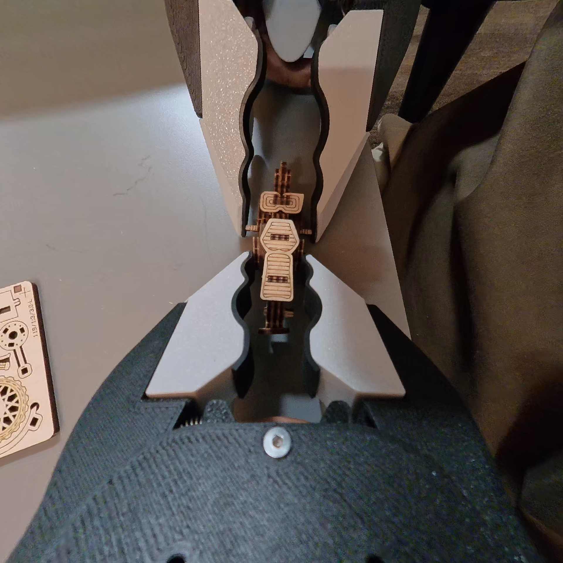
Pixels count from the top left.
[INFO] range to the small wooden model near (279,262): 0.11 m
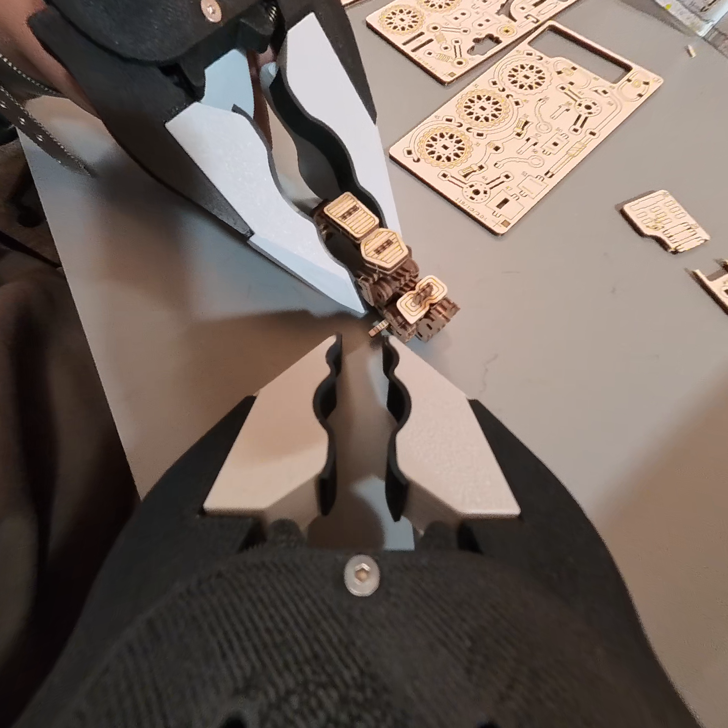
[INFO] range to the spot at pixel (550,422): 0.15 m
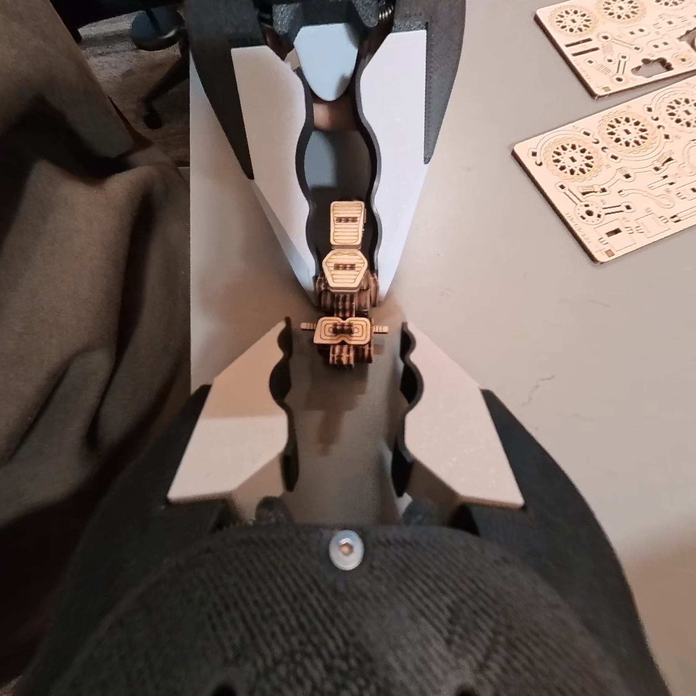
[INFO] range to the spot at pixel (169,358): 0.18 m
